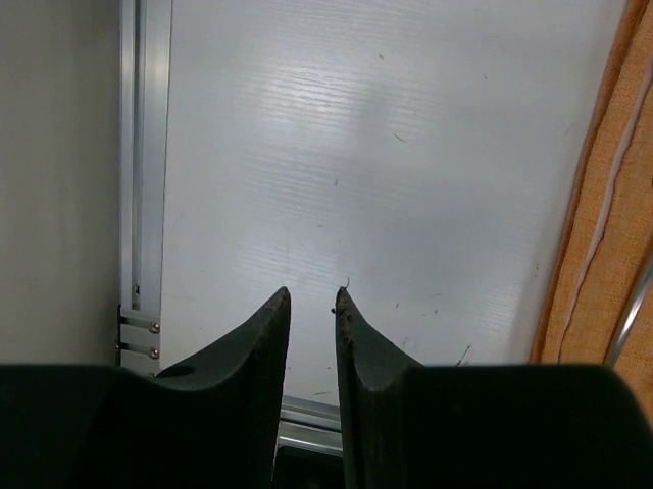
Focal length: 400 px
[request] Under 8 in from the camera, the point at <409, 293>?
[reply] Nope.
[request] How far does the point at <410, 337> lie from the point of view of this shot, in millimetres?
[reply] Its depth is about 341 mm.
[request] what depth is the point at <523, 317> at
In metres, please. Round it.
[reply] Depth: 0.32 m.
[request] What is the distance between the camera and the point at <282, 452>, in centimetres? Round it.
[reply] It's roughly 39 cm from the lens.
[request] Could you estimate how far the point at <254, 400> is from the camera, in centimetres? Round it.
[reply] I'd say 8 cm.
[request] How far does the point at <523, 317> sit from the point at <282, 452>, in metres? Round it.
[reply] Close to 0.26 m.
